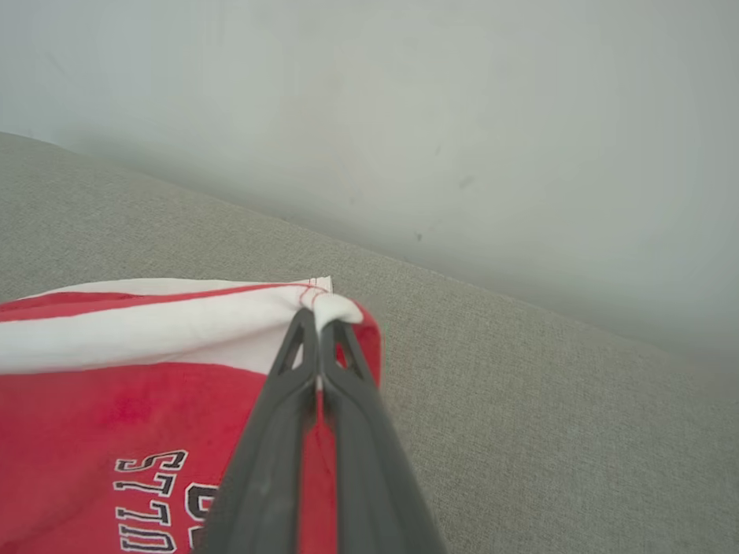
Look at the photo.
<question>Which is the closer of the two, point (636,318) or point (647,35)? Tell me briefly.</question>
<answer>Point (647,35) is closest.</answer>
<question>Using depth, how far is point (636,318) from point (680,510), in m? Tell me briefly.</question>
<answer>Approximately 0.223 m.</answer>
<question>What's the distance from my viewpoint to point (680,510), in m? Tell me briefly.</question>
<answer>Point (680,510) sits about 0.225 m away.</answer>
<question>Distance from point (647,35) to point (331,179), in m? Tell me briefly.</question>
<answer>Estimated: 0.288 m.</answer>
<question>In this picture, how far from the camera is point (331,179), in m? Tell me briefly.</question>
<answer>Around 0.434 m.</answer>
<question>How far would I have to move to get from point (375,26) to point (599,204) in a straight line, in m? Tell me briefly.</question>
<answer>Close to 0.234 m.</answer>
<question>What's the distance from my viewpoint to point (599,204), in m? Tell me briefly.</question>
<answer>0.339 m or so.</answer>
